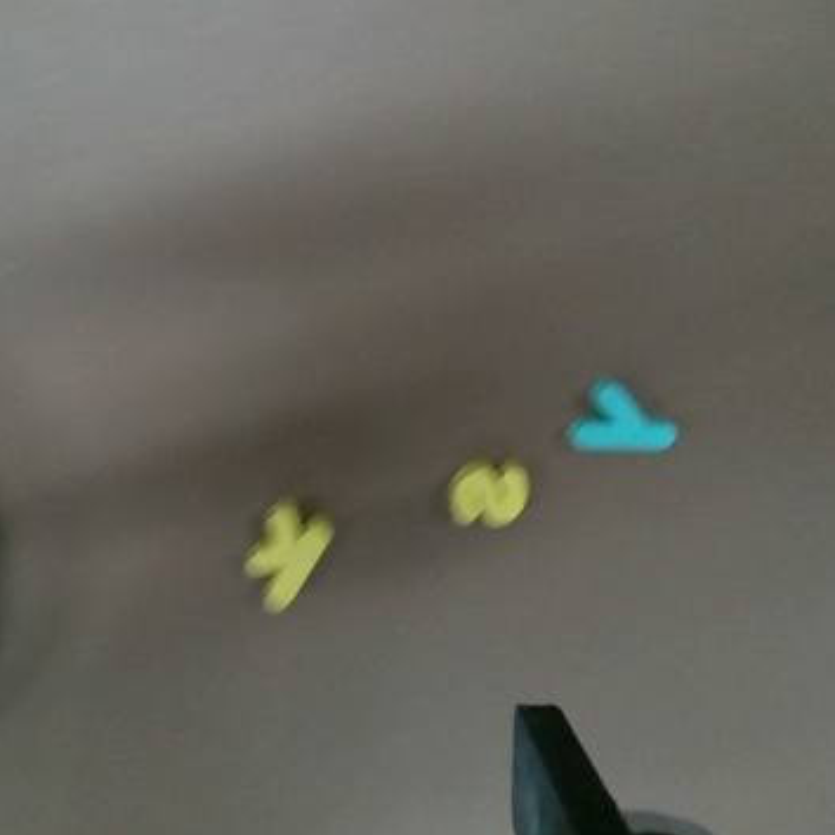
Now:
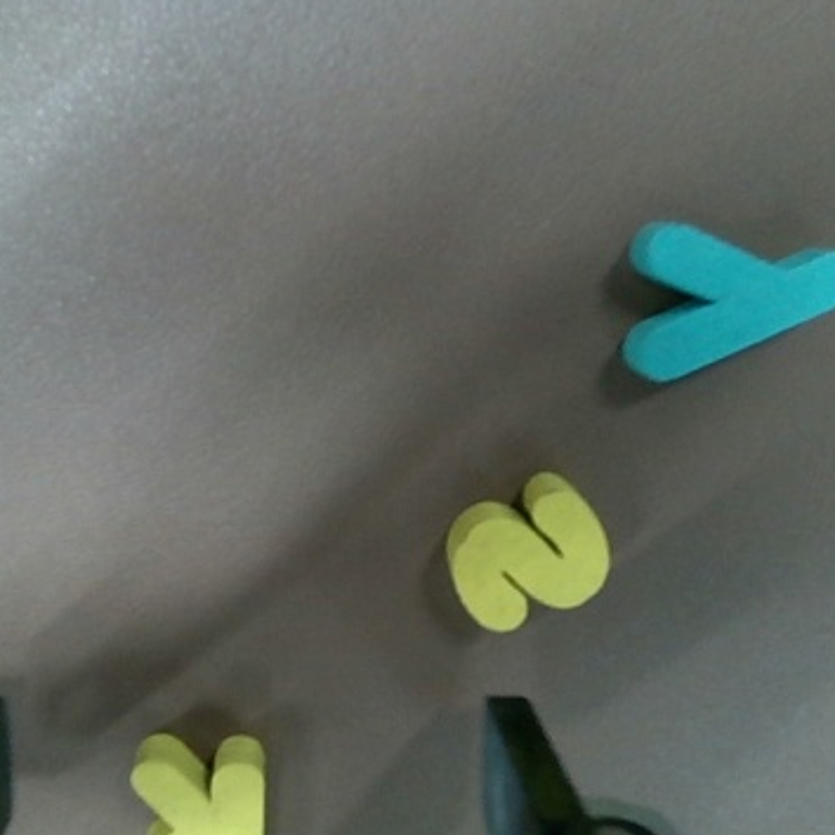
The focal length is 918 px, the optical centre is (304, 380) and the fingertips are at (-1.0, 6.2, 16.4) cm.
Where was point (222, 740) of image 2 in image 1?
[316, 513]
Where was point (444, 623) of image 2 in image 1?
[435, 510]
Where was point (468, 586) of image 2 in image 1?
[457, 499]
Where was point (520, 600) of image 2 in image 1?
[474, 514]
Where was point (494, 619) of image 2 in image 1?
[460, 518]
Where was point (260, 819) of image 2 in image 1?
[314, 559]
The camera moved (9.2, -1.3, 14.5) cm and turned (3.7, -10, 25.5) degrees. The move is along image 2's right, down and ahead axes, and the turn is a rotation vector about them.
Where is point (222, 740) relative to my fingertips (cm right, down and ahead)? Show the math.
Same point in image 1: (316, 513)
Lens distortion: small
With the camera's turn undone = (316, 513) rotated by (-3.7, 10, -25.5) degrees = (546, 521)
Disparity in x = 546 - 222 = 324 px
Pixels from centre = 546 - 304 = 242 px
Depth = (focal length · move right - pixels from centre · move ahead) / disparity = (918 · 9.2 - 242 · 14.5) / 324 = (8445.6 - 3509) / 324 = 4936.6 / 324 = 15.2 cm
Right of the camera = (x - centre x) · depth / focal length = (222 - 304) · 15.2 / 918 = -1.4 cm
Down from the camera = (y - centre y) · depth / focal length = (740 - 380) · 15.2 / 918 = 6.0 cm
Offset = (right, down, depth) - fingertips = (-1.4, 6.0, 15.2) - (-1.0, 6.2, 16.4) = (-0.4, -0.2, -1.2) cm
Between the fingers? yes
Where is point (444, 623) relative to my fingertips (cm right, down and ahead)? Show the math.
Same point in image 1: (435, 510)
Lens distortion: small
With the camera's turn undone = (435, 510) rotated by (-3.7, 10, -25.5) degrees = (661, 467)
Disparity in x = 661 - 444 = 217 px
Pixels from centre = 661 - 304 = 357 px
Depth = (focal length · move right - pixels from centre · move ahead) / disparity = (918 · 9.2 - 357 · 14.5) / 217 = (8445.6 - 5176.5) / 217 = 3269.1 / 217 = 15.1 cm
Right of the camera = (x - centre x) · depth / focal length = (444 - 304) · 15.1 / 918 = 2.3 cm
Down from the camera = (y - centre y) · depth / focal length = (623 - 380) · 15.1 / 918 = 4.0 cm
Offset = (right, down, depth) - fingertips = (2.3, 4.0, 15.1) - (-1.0, 6.2, 16.4) = (3.3, -2.2, -1.3) cm
Between the fingers? no
